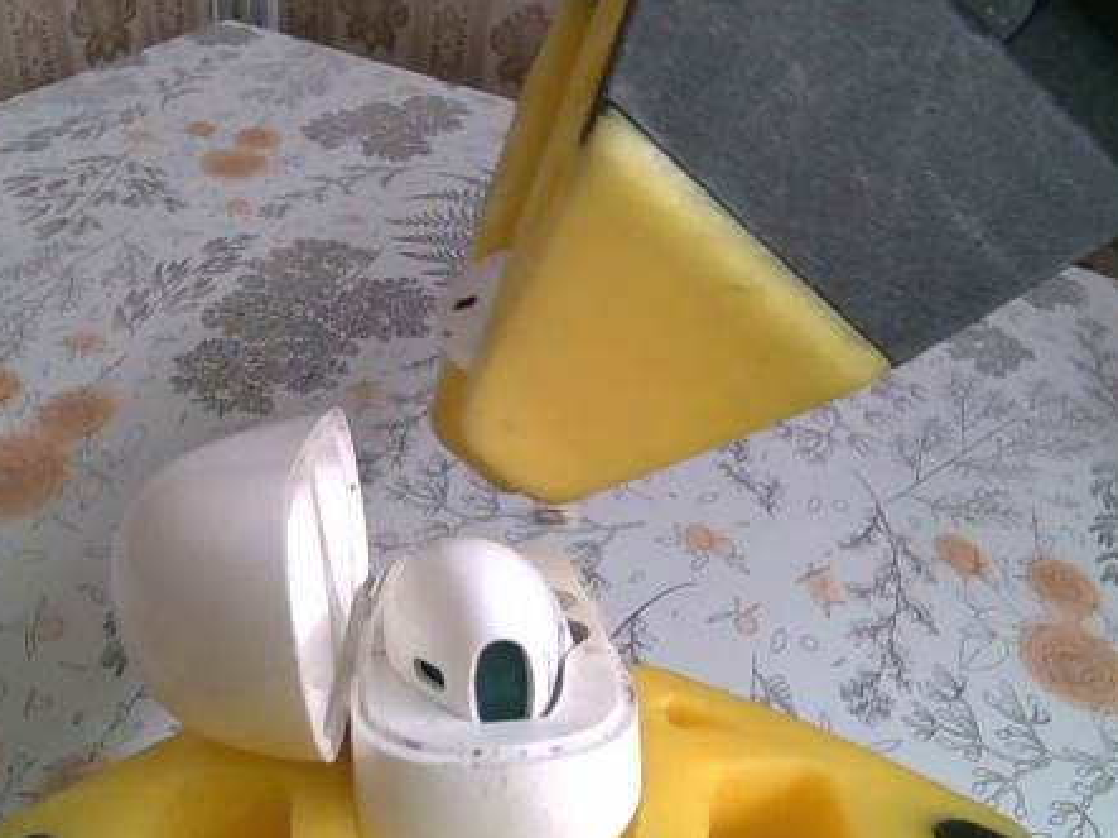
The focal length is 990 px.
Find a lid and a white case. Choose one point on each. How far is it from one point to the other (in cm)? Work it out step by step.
Lid: pixel (228, 599), depth ≈ 6.1 cm
White case: pixel (493, 776), depth ≈ 5.9 cm
Difference in the image plane ≈ 1.9 cm
Depth difference = 6.1 − 5.9 = 0.2 cm
Total distance = √(difference in the image plane² + depth difference²) = √(1.9² + 0.2²) = 1.9 cm
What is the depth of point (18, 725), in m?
0.290
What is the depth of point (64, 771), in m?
0.281
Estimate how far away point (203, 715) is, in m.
0.064
